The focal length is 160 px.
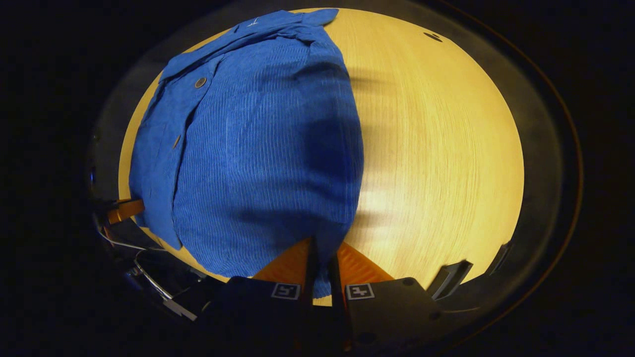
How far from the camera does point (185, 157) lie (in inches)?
5.43

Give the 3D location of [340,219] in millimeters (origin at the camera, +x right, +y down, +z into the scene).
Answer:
(17, 34, 124)

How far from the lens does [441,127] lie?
0.403 ft

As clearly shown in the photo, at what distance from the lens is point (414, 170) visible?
4.98 inches

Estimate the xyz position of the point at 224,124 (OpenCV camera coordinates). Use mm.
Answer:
(-100, -70, 136)

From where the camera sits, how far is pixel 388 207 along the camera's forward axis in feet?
0.427

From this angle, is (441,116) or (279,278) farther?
(441,116)

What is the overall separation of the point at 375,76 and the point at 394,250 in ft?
0.685

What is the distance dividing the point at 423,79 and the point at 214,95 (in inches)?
10.21

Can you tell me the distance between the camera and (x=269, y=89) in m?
0.132

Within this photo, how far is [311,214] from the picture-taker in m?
0.131

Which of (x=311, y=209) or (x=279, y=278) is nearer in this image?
(x=279, y=278)

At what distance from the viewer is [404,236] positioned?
128 mm

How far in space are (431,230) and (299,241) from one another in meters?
0.132

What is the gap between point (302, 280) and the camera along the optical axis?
0.248ft

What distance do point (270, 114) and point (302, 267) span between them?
146 millimetres

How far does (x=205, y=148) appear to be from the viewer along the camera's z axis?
138 millimetres

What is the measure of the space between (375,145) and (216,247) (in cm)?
20.4

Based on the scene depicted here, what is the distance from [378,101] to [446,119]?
0.280ft

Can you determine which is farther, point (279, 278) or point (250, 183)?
point (250, 183)

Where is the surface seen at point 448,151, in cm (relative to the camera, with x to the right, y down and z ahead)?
(13.5, -3.7, 12.2)
